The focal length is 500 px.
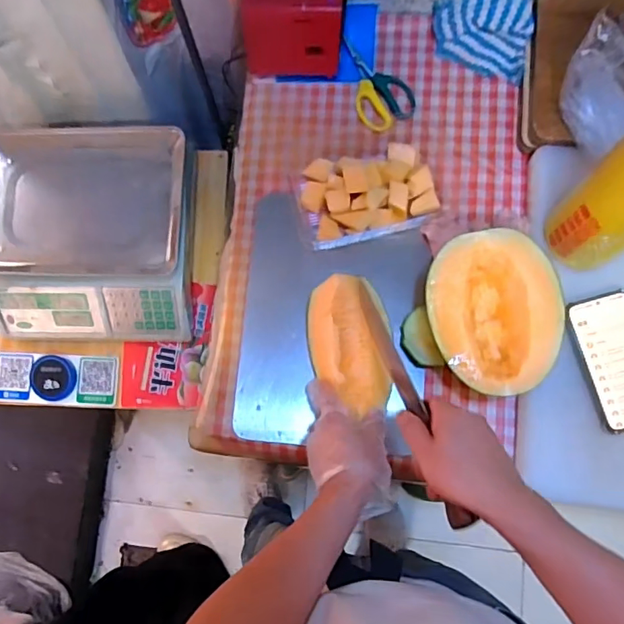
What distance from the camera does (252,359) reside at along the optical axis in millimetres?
653

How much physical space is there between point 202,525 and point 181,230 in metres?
1.022

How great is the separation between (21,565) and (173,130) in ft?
4.270

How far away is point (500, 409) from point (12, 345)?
2.575 feet

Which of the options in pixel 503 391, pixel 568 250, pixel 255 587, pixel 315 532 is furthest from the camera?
pixel 568 250

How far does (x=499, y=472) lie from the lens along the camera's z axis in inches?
16.95

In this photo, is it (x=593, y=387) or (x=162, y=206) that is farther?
(x=162, y=206)

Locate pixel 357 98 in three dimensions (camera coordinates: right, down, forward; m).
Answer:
(0.056, -0.287, 0.760)

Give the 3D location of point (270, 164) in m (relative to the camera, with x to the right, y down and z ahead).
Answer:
(-0.065, -0.201, 0.742)

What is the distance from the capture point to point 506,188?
734 mm

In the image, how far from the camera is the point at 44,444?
4.458 ft

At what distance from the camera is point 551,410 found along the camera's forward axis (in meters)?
0.626

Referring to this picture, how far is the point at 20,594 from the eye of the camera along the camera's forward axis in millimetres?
1090

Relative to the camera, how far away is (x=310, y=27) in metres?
0.674

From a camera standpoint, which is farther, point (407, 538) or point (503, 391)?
point (407, 538)

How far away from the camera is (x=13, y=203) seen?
2.519 ft

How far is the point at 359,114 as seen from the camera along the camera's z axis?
0.755 metres

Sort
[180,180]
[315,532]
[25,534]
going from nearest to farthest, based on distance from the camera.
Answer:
[315,532], [180,180], [25,534]

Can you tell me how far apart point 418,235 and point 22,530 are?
131.8cm

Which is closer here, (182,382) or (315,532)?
(315,532)

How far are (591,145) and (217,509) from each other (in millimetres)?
1235

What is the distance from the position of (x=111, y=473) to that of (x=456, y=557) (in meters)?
1.012

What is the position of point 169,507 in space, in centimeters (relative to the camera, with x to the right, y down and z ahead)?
(-43.7, 60.0, 141.9)
